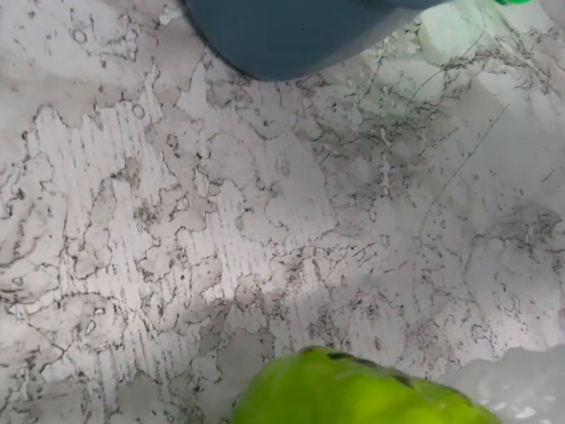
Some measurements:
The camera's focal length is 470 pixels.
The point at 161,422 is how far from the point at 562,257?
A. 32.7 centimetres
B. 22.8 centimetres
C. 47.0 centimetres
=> A. 32.7 centimetres
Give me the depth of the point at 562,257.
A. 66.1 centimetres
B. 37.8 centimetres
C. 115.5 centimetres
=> B. 37.8 centimetres
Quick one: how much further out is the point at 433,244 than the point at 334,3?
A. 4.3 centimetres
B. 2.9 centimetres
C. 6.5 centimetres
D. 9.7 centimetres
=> D. 9.7 centimetres
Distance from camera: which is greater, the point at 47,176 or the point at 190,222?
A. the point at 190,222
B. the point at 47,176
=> A. the point at 190,222
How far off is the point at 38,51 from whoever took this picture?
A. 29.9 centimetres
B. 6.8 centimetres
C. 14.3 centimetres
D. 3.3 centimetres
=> C. 14.3 centimetres
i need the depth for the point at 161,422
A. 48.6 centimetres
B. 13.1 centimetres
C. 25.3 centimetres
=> B. 13.1 centimetres
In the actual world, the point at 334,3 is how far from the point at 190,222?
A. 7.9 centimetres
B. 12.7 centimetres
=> A. 7.9 centimetres
